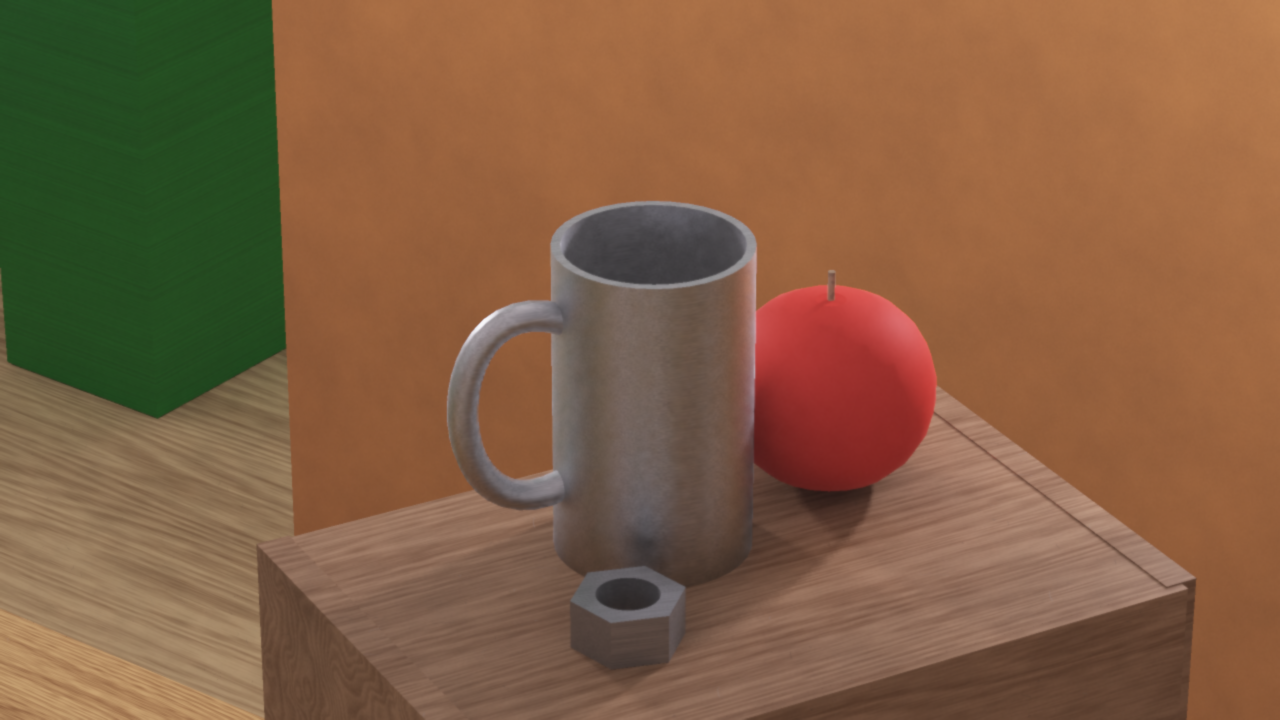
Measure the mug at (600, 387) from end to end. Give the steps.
Actual size ≈ 11.6 cm
Edges: (598, 570), (603, 207)
Size in the image = √((603 − 598)² + (570 − 207)²) = 363 px
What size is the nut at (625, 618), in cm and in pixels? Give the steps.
Actual size ≈ 3.5 cm
Edges: (570, 618), (684, 618)
Size in the image = 684 − 570 = 114 px
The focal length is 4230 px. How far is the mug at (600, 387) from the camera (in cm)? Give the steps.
Distance = focal length × actual size / size in the image = 4230 × 11.6 / 363 = 135.2 cm
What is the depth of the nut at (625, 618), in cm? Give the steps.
Distance = focal length × actual size / size in the image = 4230 × 3.5 / 114 = 129.9 cm
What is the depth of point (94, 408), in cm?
383.9
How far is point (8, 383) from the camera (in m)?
3.883
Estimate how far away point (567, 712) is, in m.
1.287
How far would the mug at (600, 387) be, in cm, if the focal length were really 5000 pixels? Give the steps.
Distance = focal length × actual size / size in the image = 5000 × 11.6 / 363 = 159.8 cm
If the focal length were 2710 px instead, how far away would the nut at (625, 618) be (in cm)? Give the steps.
Distance = focal length × actual size / size in the image = 2710 × 3.5 / 114 = 83.2 cm
